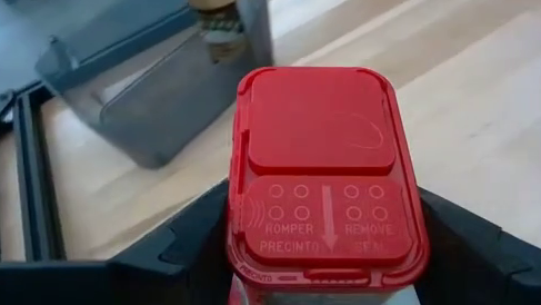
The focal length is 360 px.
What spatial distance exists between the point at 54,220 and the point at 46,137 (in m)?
0.123

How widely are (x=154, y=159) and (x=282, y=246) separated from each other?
0.280 metres

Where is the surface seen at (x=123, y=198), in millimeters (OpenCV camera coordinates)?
(-135, 42, 334)

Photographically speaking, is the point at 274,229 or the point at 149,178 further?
the point at 149,178

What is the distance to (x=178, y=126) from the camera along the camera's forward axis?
33.0 cm

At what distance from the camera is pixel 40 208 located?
32.5 centimetres

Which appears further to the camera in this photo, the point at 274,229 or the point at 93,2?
the point at 93,2

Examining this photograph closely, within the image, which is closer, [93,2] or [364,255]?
[364,255]

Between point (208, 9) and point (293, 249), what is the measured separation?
269 millimetres

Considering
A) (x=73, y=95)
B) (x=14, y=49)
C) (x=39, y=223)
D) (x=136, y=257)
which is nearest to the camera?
(x=136, y=257)

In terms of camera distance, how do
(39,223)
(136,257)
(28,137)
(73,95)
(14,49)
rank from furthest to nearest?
(14,49)
(73,95)
(28,137)
(39,223)
(136,257)

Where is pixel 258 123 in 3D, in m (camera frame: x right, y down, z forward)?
(-0.003, -0.008, 0.096)

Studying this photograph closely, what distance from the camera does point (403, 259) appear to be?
3.03 inches

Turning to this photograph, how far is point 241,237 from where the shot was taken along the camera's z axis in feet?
0.263

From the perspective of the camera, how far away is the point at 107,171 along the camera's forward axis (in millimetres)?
356

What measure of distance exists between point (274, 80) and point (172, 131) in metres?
0.243

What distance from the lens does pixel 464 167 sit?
0.274 m

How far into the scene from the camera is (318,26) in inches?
15.69

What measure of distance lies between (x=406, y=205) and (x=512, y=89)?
286 millimetres

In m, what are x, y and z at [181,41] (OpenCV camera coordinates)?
(-0.110, -0.137, 0.442)

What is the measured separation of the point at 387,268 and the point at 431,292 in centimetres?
1.5

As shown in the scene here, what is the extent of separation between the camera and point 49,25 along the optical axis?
2331 millimetres

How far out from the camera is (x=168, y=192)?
32.6cm
